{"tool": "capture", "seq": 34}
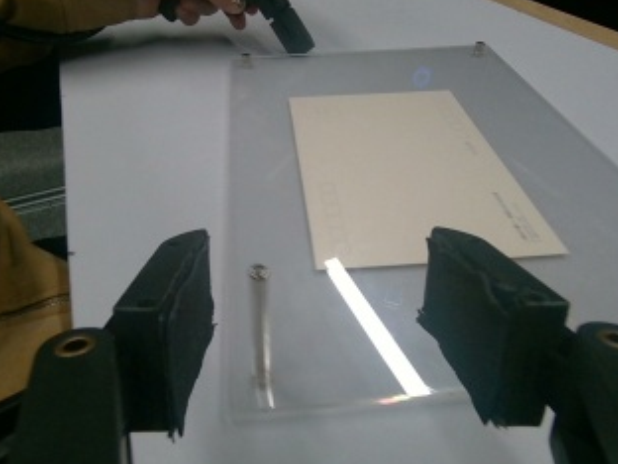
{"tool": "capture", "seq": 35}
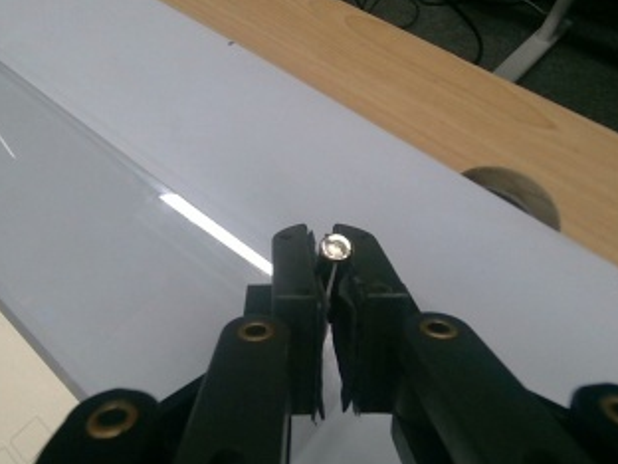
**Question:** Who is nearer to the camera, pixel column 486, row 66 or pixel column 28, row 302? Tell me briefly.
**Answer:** Pixel column 28, row 302 is in front.

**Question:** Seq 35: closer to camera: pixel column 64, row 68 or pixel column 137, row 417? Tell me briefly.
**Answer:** Pixel column 137, row 417 is in front.

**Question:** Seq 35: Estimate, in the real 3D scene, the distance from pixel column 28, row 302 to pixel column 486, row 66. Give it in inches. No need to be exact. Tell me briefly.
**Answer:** It's about 56 inches.

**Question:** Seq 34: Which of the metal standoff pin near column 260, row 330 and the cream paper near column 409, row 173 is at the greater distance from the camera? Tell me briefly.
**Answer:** The farther one is the cream paper.

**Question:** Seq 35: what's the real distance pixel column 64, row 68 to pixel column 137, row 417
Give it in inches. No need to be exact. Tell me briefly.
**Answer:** Roughly 8 inches in a straight line.

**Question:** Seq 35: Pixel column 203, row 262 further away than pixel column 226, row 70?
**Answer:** Nope.

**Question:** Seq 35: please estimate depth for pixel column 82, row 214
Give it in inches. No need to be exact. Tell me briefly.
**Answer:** 6 inches, roughly.

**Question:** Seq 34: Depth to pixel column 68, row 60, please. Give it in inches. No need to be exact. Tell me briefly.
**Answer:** That's 15 inches.

